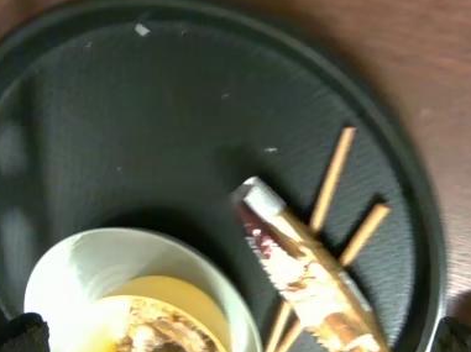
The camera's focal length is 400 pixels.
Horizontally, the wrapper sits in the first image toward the right.
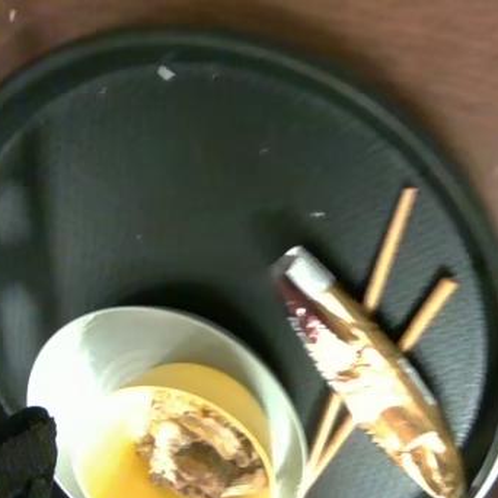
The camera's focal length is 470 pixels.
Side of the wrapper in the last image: right.
